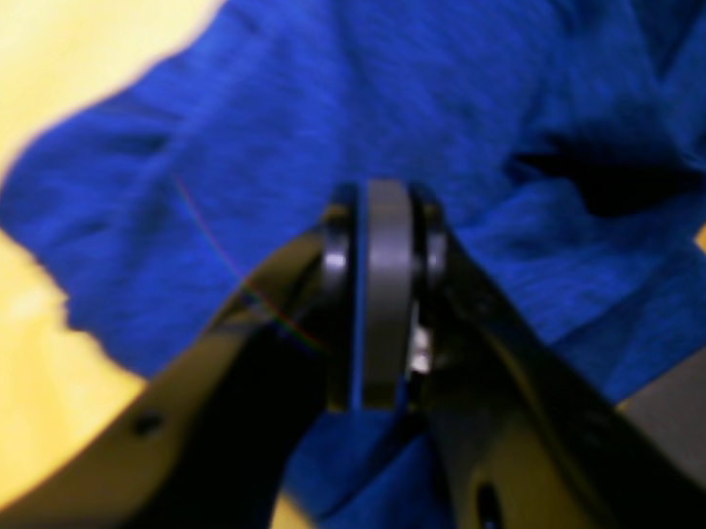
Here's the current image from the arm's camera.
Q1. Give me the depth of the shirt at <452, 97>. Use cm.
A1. 15.0 cm or so.

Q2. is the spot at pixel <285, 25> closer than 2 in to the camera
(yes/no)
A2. No

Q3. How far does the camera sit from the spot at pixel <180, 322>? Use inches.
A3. About 5.2 in from the camera.

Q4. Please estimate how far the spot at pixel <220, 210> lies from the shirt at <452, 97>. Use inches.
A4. Just about 2.9 in.

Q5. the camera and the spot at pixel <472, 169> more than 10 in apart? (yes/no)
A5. No

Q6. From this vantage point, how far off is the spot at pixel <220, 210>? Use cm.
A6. 13.3 cm.

